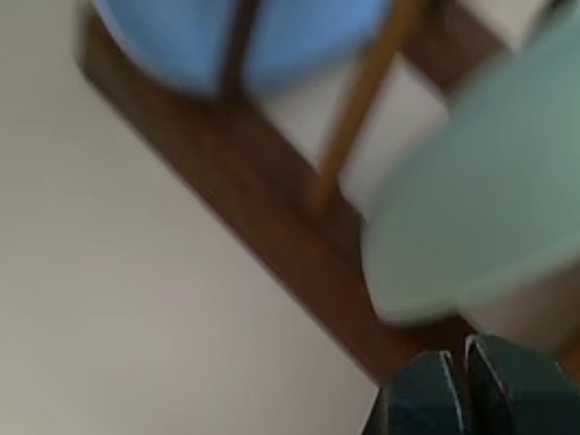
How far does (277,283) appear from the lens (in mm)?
242

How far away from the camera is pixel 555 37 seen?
0.402 feet

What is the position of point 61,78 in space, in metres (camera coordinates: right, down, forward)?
(-0.066, -0.040, 0.263)

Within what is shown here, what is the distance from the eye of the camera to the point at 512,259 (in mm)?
116

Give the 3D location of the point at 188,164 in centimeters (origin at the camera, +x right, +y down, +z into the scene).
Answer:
(-2.7, -1.4, 24.2)

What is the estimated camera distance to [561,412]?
6.9 cm

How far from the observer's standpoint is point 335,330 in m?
0.225

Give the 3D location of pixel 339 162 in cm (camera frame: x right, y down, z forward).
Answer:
(1.2, -1.3, 20.7)

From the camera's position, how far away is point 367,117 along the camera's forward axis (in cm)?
19.8

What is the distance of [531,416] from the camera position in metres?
0.069

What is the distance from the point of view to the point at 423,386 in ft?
0.260

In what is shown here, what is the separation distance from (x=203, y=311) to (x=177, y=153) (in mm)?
45

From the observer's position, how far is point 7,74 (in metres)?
0.259
